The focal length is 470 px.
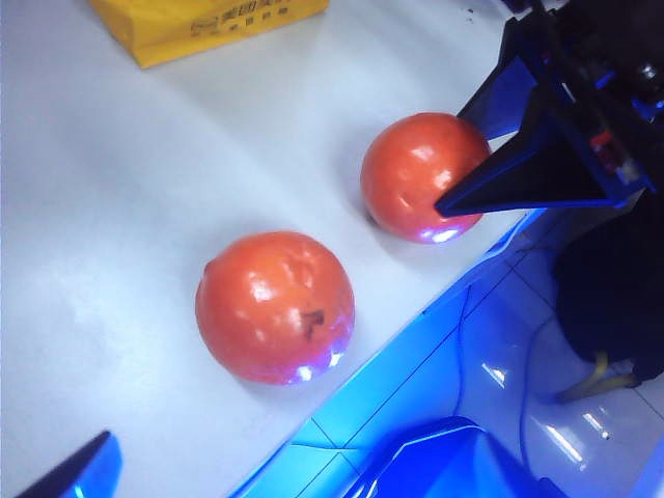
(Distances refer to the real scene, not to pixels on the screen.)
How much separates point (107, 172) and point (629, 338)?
112.2 cm

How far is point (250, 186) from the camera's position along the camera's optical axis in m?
0.304

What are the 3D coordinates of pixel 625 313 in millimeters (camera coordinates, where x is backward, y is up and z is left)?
(-1033, -139, -620)

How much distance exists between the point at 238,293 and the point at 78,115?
0.602ft

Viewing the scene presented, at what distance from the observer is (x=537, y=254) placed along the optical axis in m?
1.251

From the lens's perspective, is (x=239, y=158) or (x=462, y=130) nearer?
(x=462, y=130)

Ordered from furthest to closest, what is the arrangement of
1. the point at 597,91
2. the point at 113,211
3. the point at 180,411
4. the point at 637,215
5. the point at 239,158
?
1. the point at 637,215
2. the point at 239,158
3. the point at 113,211
4. the point at 180,411
5. the point at 597,91

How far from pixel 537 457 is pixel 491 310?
33.9cm

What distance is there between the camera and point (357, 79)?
351mm

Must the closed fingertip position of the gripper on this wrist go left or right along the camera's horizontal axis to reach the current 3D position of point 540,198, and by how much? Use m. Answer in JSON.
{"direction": "right", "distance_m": 0.103}

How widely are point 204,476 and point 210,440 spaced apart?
0.056ft

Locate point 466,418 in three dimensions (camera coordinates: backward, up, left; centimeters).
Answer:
(-105.6, -37.6, -28.0)

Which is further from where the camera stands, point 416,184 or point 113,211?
point 113,211

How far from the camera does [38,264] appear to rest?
0.262 meters

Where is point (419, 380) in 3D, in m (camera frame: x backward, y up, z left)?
(-1.066, -0.294, -0.178)

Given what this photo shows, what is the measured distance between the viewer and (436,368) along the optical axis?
1.084m

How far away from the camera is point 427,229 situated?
0.264m

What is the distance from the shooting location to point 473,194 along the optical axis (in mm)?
239

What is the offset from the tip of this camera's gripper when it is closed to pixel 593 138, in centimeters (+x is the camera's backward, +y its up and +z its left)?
(-9.6, 8.3, -11.1)

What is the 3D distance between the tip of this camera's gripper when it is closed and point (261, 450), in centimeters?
17.2

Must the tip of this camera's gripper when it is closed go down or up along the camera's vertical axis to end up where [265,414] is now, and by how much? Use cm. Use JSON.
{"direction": "down", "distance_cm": 5.1}

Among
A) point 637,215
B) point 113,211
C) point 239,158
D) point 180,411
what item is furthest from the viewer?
point 637,215

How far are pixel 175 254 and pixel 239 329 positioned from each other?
95 mm

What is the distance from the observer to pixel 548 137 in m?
0.211

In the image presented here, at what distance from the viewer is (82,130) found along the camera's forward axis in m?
0.295

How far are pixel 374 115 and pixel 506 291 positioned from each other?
0.961 metres
